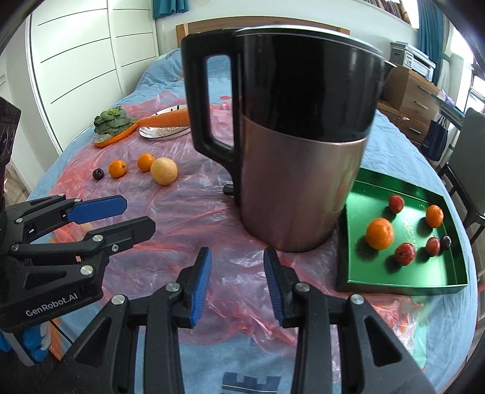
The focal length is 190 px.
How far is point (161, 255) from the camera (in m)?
0.223
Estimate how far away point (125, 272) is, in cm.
20.5
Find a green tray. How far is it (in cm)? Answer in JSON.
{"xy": [366, 270], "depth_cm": 19.2}
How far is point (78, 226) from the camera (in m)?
0.255
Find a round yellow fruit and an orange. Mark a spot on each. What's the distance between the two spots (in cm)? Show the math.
Round yellow fruit: pixel (164, 171), depth ≈ 29.6 cm
Orange: pixel (379, 234), depth ≈ 18.9 cm
Offset across the image ≈ 32.4 cm
Depth offset = 29.6 - 18.9 = 10.7 cm
Distance = √(offset across the image² + depth offset²) = √(32.4² + 10.7²) = 34.1 cm
